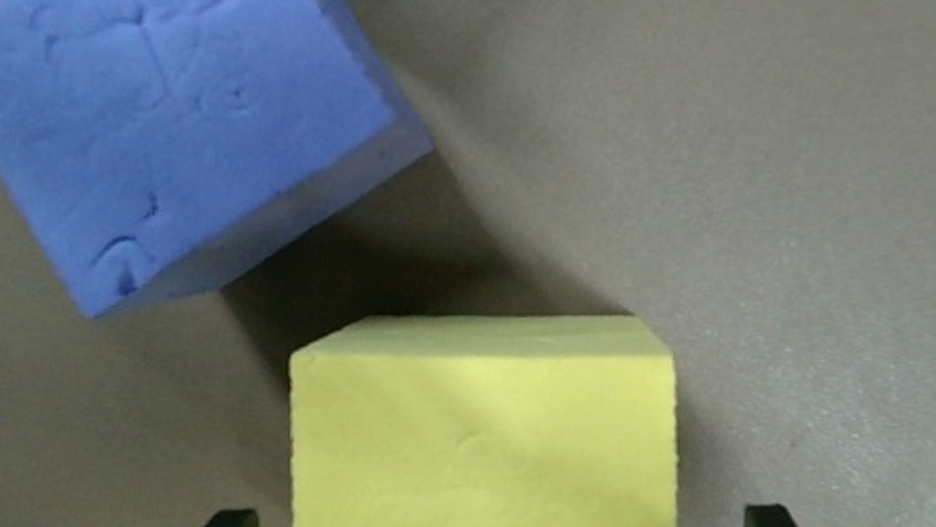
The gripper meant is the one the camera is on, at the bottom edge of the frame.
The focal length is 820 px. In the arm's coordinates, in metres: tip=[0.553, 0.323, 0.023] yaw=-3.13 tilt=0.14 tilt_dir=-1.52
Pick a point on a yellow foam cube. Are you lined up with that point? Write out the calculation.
Yellow foam cube: at (486, 513)
Where the gripper would land: (503, 517)
Gap right in the image ≈ 0.001 m
Gap up in the image ≈ 0.014 m
Image right, in the arm's axes = (cos(yaw), sin(yaw)) = (cos(-3.13), sin(-3.13)) = (-1.000, -0.012)
Image up, in the arm's axes = (-sin(yaw), cos(yaw)) = (0.012, -1.000)
Move = gap right * image right + gap up * image up = 0.001 * (-1.000, -0.012) + 0.014 * (0.012, -1.000) = (-0.001, -0.014) m
New position = tip + move = (0.553, 0.323) + (-0.001, -0.014) = (0.552, 0.309) m
Length of the move = sqrt((-0.001)^2 + (-0.014)^2) = 0.014 m
Lined up (within 0.02 m)? 0.014 < 0.02, so yes
